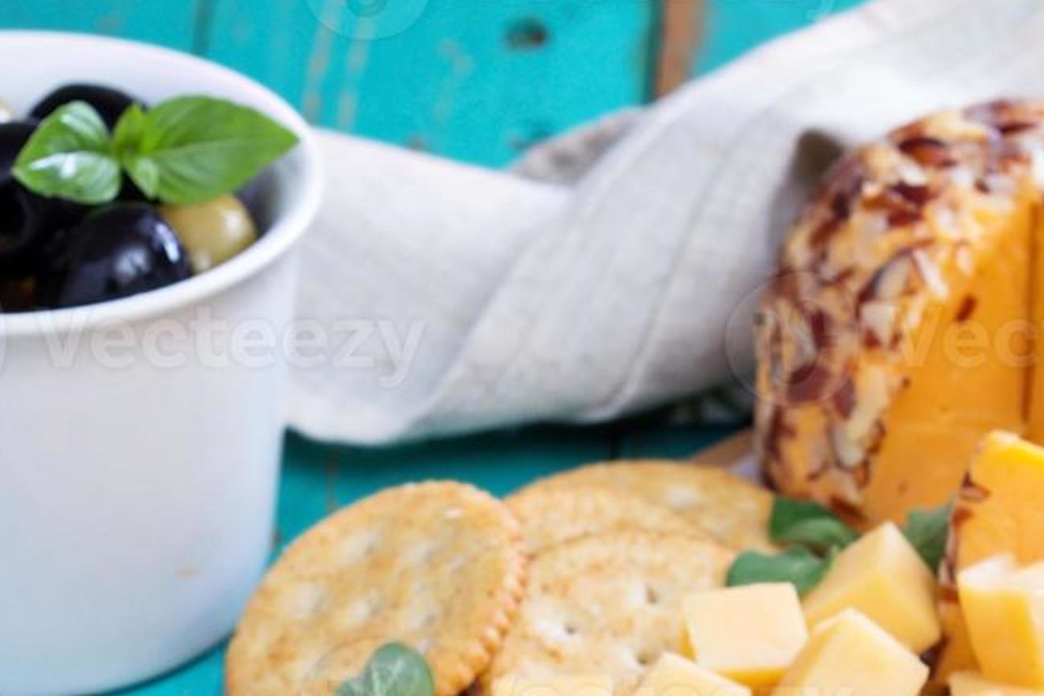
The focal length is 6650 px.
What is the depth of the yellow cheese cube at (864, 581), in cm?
100.2
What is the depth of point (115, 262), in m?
0.99
